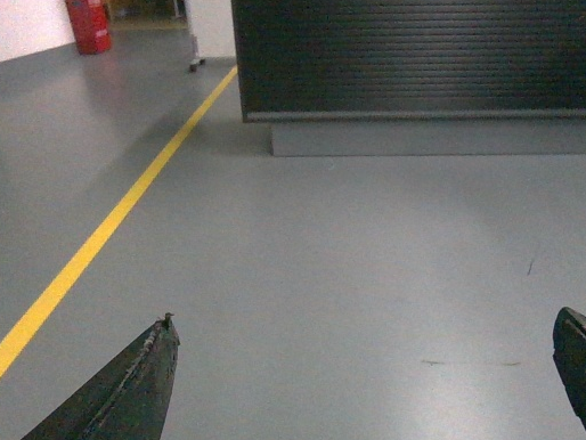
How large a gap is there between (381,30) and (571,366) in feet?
5.279

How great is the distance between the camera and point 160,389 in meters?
0.091

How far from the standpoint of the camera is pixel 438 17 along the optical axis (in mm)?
1494

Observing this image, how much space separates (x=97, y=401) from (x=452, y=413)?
2.547 ft

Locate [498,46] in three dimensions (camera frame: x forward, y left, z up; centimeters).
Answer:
(151.6, -69.2, 58.6)

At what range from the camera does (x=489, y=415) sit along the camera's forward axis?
0.721 metres

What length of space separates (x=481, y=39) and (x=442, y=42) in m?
0.129

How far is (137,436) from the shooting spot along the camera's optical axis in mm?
82

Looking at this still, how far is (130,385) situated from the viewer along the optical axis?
80 millimetres

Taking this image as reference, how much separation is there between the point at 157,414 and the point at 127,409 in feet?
0.040

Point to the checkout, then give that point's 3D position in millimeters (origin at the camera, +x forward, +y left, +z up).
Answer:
(437, 31), at (1515, -480, 629)

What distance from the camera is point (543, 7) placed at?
1437 mm

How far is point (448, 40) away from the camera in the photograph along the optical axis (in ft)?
5.001

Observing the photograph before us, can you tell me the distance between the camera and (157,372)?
8.9 cm

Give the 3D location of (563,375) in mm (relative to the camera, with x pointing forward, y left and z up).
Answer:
(91, -56, -33)
